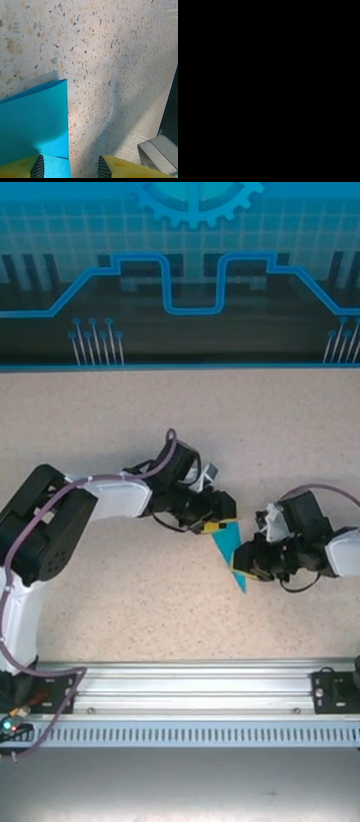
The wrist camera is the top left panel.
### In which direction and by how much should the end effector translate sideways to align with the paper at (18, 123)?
0.024 m to the left

